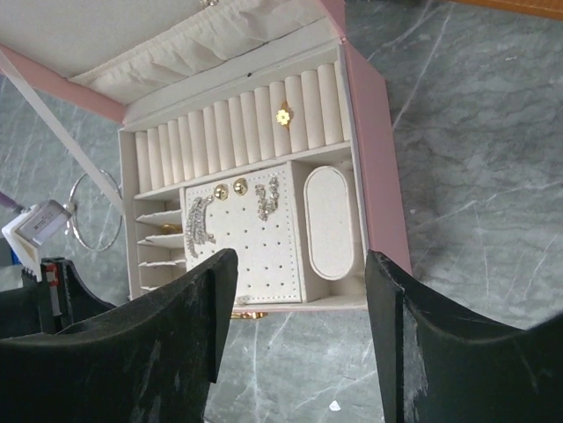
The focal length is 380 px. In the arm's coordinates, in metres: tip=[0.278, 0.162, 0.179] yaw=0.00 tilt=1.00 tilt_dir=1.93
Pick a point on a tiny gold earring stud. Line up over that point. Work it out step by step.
Tiny gold earring stud: at (239, 185)
Going straight down, the gripper lands at: (414, 242)
Error right in the image ~ -0.111 m
Error up in the image ~ 0.043 m
Image right, in the arm's axes = (cos(yaw), sin(yaw)) = (cos(0.00), sin(0.00)) = (1.000, 0.000)
Image up, in the arm's axes = (-sin(yaw), cos(yaw)) = (0.000, 1.000)
Move = error right * image right + error up * image up = -0.111 * (1.000, 0.000) + 0.043 * (0.000, 1.000) = (-0.111, 0.043) m
Goal = tip + move = (0.278, 0.162) + (-0.111, 0.043) = (0.167, 0.205) m
Length of the move = sqrt((-0.111)**2 + 0.043**2) = 0.119 m
Lined up before moving (within 0.02 m)? 0.119 >= 0.02, so no
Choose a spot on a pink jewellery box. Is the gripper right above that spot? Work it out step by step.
Pink jewellery box: at (235, 83)
Going straight down, the gripper lands at: (414, 242)
Error right in the image ~ -0.112 m
Error up in the image ~ 0.119 m
Image right, in the arm's axes = (cos(yaw), sin(yaw)) = (cos(0.00), sin(0.00)) = (1.000, 0.000)
Image up, in the arm's axes = (-sin(yaw), cos(yaw)) = (0.000, 1.000)
Move = error right * image right + error up * image up = -0.112 * (1.000, 0.000) + 0.119 * (0.000, 1.000) = (-0.112, 0.119) m
Goal = tip + move = (0.278, 0.162) + (-0.112, 0.119) = (0.166, 0.281) m
Length of the move = sqrt((-0.112)**2 + 0.119**2) = 0.163 m
Lined up (within 0.02 m)? 0.163 >= 0.02, so no
